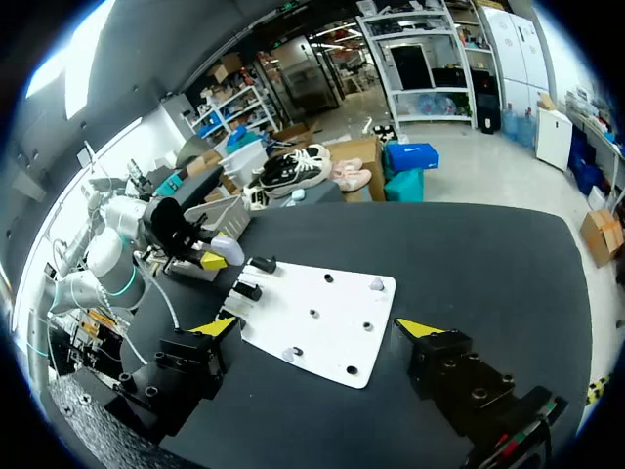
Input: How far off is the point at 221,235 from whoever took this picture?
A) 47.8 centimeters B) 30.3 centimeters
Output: B
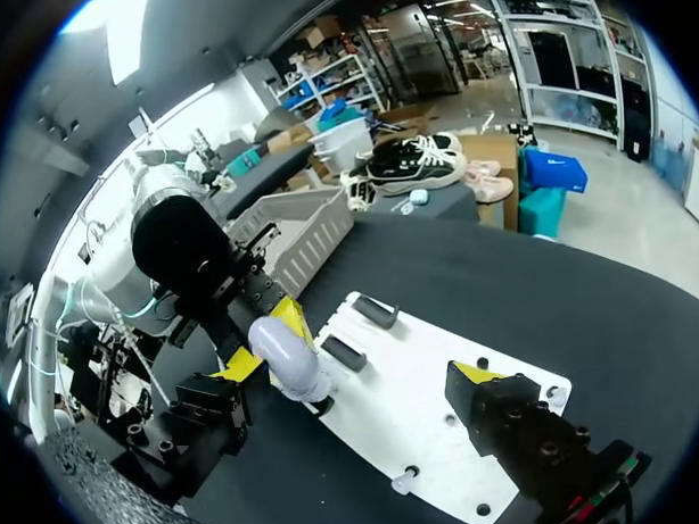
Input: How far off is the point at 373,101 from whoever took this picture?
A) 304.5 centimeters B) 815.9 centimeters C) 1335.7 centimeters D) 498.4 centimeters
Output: A
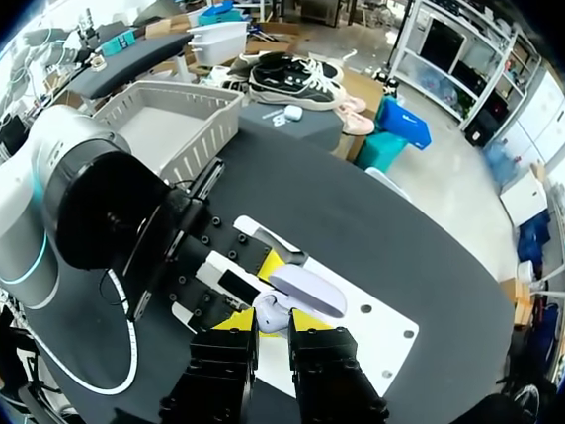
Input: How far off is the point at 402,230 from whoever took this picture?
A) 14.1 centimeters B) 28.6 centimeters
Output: B
